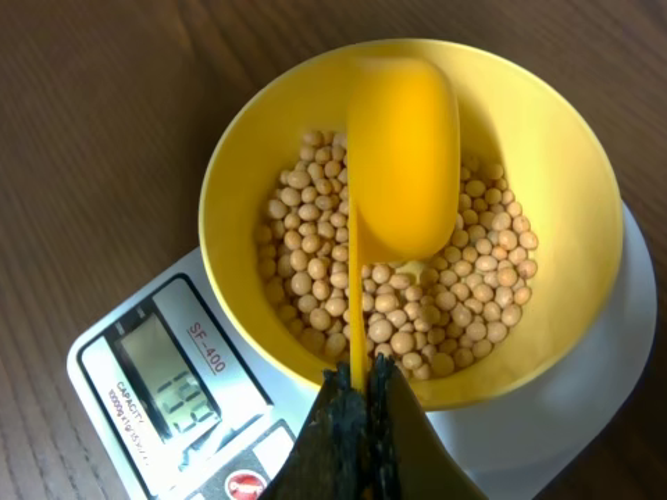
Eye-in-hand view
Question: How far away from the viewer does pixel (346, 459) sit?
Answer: About 0.066 m from the camera.

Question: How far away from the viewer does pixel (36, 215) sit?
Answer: About 0.231 m from the camera.

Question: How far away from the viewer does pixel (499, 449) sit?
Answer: About 0.144 m from the camera.

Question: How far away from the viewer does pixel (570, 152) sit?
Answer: About 0.141 m from the camera.

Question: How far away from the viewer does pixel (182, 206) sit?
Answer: About 0.227 m from the camera.

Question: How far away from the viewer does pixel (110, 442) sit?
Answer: About 0.173 m from the camera.

